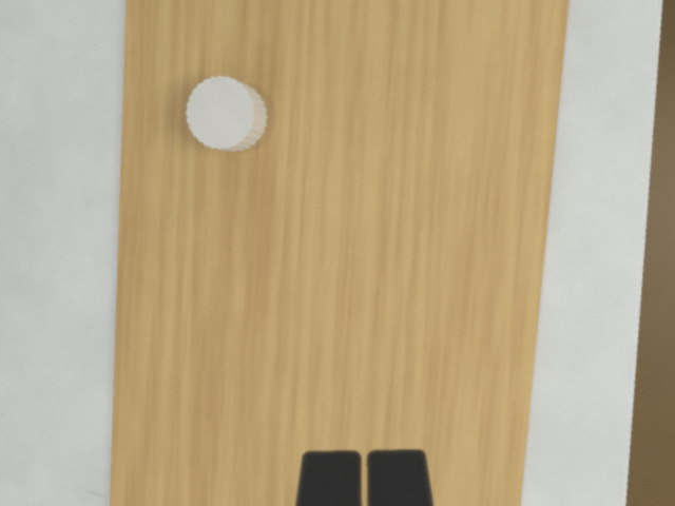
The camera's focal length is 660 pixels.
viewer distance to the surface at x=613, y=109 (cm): 27.5
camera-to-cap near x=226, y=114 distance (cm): 29.6
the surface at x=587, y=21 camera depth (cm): 27.4
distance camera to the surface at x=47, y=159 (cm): 34.1
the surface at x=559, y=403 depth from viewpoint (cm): 29.1
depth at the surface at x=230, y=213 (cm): 31.7
